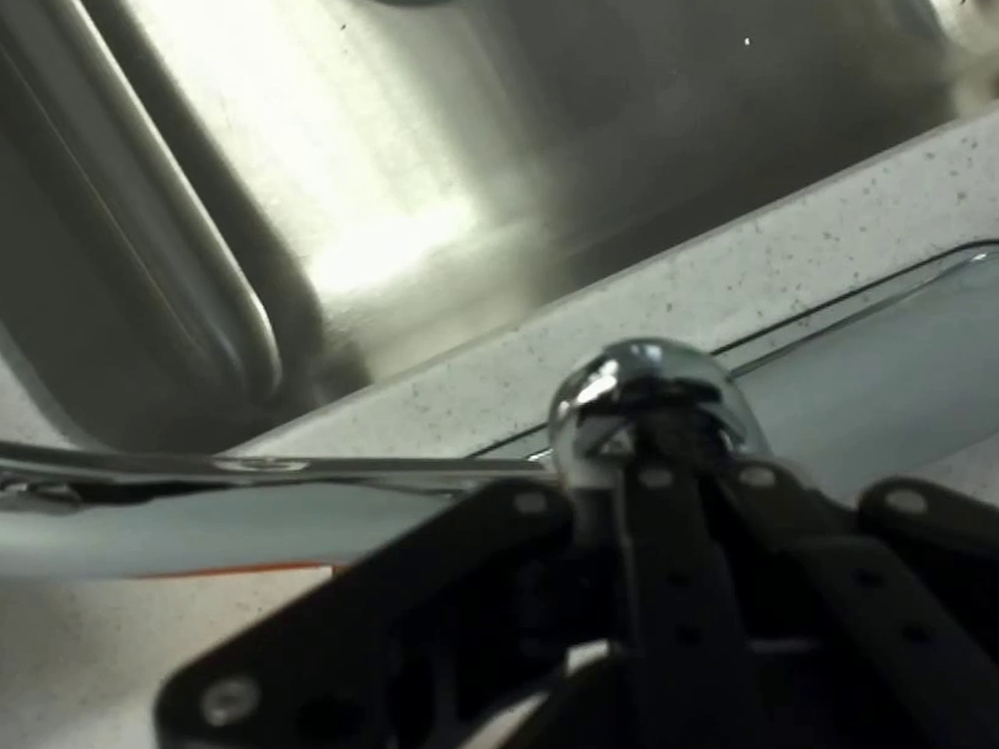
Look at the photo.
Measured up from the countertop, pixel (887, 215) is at 0.0cm.
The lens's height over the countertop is 27.3cm.
